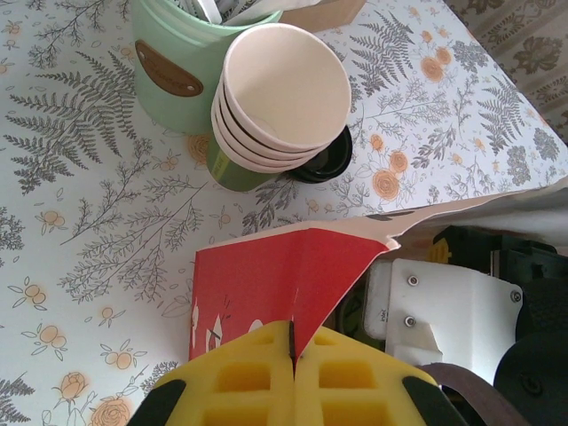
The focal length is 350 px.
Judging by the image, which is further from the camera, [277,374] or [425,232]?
[425,232]

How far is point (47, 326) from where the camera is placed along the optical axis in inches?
10.78

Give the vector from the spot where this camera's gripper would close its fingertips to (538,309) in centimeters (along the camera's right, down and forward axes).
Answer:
(12.1, 1.3, 7.4)

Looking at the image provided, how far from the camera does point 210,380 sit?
0.064 metres

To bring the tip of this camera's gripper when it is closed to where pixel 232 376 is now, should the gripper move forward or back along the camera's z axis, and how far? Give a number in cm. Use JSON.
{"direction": "back", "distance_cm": 2.2}

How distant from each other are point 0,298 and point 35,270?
0.030m

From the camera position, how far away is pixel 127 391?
0.932 feet

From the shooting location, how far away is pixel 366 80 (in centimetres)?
46.0

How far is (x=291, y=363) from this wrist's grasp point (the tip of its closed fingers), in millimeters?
24

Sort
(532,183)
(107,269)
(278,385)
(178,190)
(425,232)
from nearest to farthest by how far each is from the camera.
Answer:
1. (278,385)
2. (425,232)
3. (107,269)
4. (178,190)
5. (532,183)

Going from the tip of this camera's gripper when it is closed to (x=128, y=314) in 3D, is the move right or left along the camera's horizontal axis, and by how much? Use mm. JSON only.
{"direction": "left", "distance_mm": 139}

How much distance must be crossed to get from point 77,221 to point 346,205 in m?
0.273

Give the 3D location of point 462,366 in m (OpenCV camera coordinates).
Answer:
(0.083, 0.072, 0.161)

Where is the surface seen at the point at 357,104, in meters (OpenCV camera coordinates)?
(0.090, -0.140, 0.443)

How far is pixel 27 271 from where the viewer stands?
277 mm

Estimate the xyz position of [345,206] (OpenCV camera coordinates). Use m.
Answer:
(0.068, -0.008, 0.403)

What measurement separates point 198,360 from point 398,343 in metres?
0.126

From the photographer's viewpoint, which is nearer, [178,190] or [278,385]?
[278,385]

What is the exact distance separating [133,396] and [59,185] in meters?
0.191

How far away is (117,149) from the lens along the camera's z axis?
32.4cm

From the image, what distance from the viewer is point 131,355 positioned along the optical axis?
0.954 feet

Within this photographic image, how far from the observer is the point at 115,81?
0.337 metres

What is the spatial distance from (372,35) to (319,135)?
32.3cm

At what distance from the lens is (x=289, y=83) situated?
0.270 meters

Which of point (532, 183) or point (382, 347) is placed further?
point (532, 183)

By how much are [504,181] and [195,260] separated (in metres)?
0.468

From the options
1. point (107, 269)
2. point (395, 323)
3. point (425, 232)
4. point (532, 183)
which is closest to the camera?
point (395, 323)
